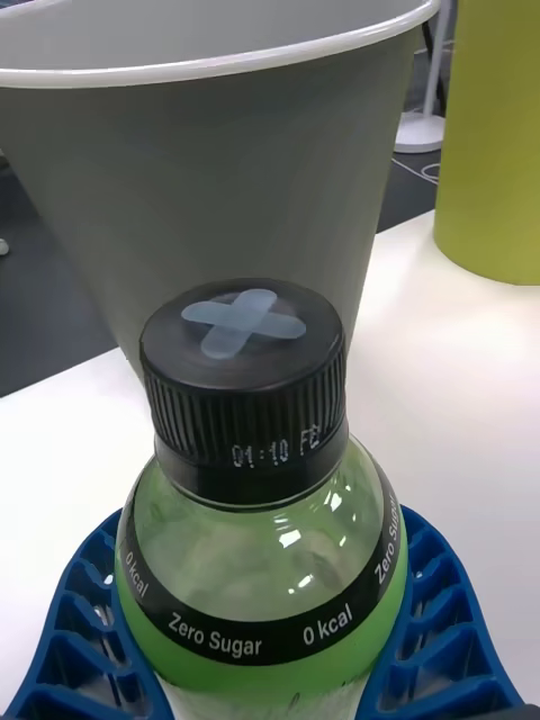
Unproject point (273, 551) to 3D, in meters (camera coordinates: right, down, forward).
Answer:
(0.001, 0.037, 0.085)

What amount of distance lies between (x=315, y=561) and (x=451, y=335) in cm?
31.4

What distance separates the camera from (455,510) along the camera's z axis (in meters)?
0.261

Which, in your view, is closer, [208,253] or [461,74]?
[208,253]

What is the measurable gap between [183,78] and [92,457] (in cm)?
25.4

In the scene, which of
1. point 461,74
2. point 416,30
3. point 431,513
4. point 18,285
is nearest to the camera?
point 416,30

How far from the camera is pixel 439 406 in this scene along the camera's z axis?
0.313 m

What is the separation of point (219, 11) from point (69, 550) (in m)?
0.340

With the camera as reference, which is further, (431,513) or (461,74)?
(461,74)

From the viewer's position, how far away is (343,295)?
0.786ft

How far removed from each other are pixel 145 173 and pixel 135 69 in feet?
0.110

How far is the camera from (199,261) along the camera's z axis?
18.3cm

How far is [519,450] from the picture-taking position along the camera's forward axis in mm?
285

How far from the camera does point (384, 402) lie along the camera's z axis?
0.319 m

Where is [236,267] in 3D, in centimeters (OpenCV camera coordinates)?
(-1.3, -4.1, 18.8)

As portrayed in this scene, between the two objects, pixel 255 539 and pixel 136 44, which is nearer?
pixel 255 539

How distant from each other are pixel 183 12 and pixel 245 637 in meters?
0.328

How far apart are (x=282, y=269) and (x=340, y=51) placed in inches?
3.31

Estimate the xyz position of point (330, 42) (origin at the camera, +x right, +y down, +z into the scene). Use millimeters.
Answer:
(18, -95, 130)

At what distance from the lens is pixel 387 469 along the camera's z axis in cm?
28.2

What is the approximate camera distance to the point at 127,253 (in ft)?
0.605

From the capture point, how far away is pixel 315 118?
148 mm

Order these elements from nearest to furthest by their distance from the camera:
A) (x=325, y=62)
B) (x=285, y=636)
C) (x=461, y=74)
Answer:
(x=285, y=636) < (x=325, y=62) < (x=461, y=74)
